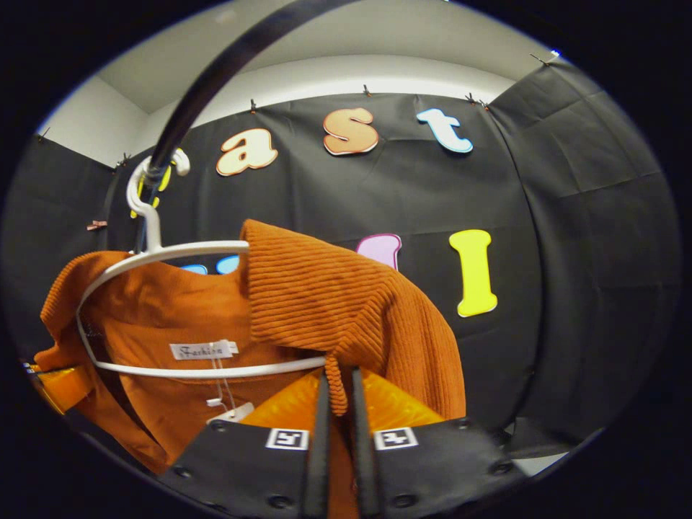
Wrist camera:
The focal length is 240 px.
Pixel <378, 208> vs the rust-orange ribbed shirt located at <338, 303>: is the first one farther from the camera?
yes
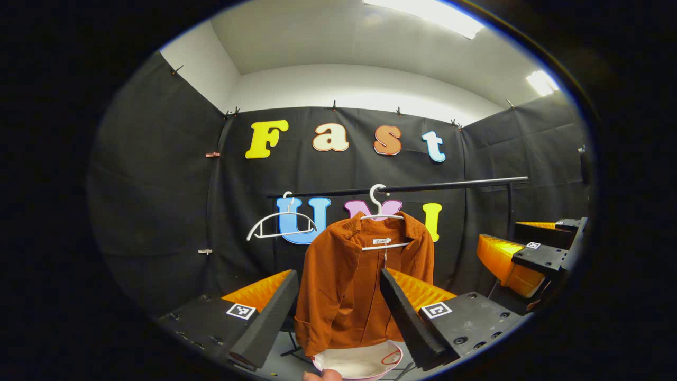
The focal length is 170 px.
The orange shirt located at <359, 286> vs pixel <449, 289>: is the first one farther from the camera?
no
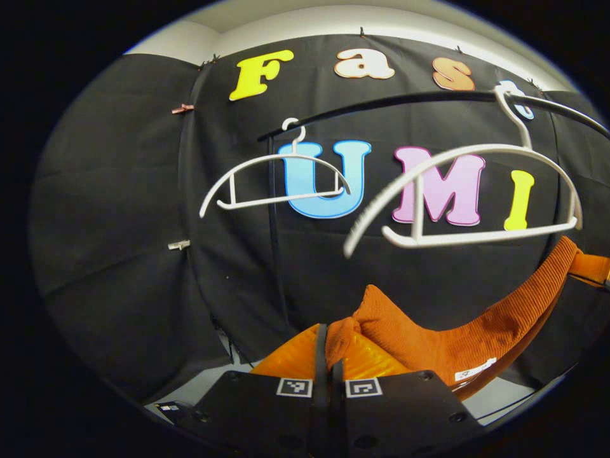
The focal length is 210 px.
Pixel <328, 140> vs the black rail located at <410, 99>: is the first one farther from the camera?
yes
